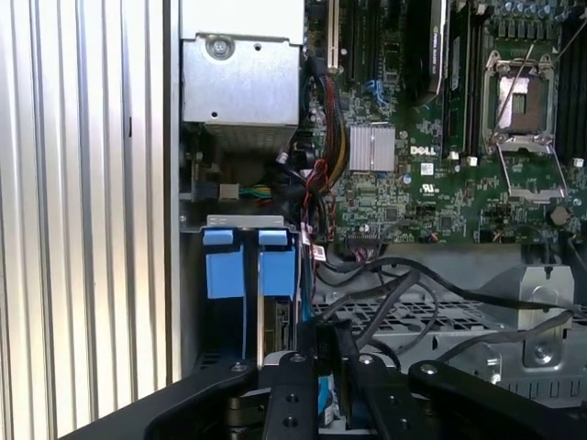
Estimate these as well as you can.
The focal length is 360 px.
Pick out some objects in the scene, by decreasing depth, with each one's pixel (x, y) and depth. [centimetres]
- black cable: [376, 291], 36.9 cm
- metal CPU socket: [518, 98], 36.4 cm
- green computer motherboard: [451, 181], 36.3 cm
- black cable: [358, 274], 35.4 cm
- black cable: [344, 268], 35.0 cm
- silver corrugated metal panel: [83, 338], 34.7 cm
- silver corrugated metal panel: [371, 147], 34.4 cm
- black cable: [403, 349], 28.5 cm
- multicolored wire bundle: [259, 191], 28.0 cm
- black cable: [508, 336], 25.7 cm
- silver metal power supply: [241, 59], 19.3 cm

